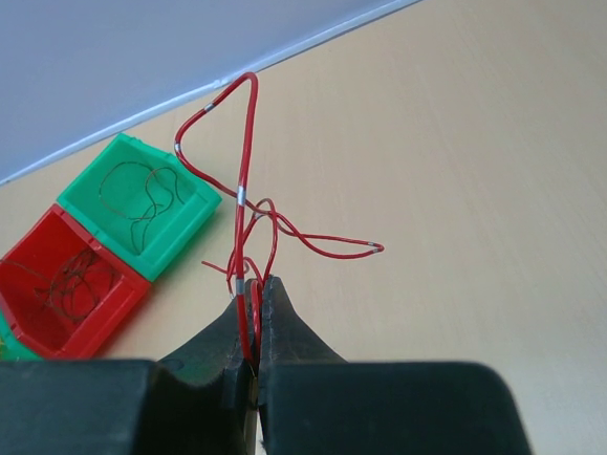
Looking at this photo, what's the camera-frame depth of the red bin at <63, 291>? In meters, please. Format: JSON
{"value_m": 0.519}

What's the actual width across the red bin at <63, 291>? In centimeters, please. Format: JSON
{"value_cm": 11.7}

